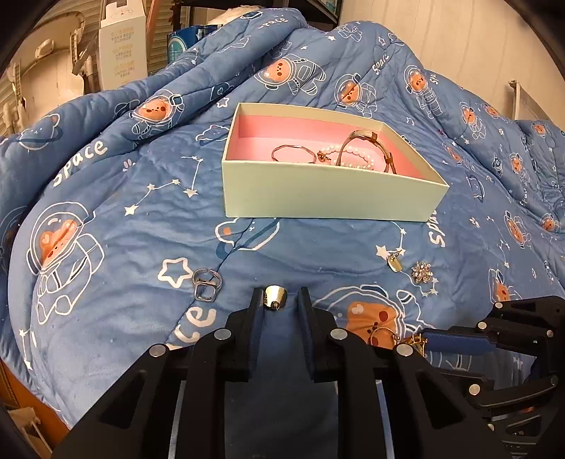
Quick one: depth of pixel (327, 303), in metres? 0.122 metres
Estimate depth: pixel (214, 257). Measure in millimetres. 135 millimetres
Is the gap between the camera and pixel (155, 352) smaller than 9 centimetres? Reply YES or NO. YES
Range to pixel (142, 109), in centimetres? 19.6 centimetres
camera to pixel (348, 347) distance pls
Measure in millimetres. 69 millimetres
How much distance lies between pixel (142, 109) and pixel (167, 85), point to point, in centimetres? 5.3 centimetres
